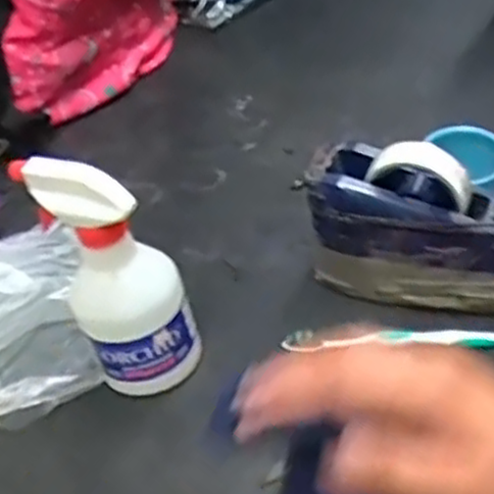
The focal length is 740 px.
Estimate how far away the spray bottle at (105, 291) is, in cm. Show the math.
Opposite edges: (60, 159), (168, 390)
Real size ≈ 18.3 cm
Apparent size = √((168 - 60)² + (390 - 159)²) = 255 px
Depth = focal length · real size / apparent size = 740 · 18.3 / 255 = 53.1 cm
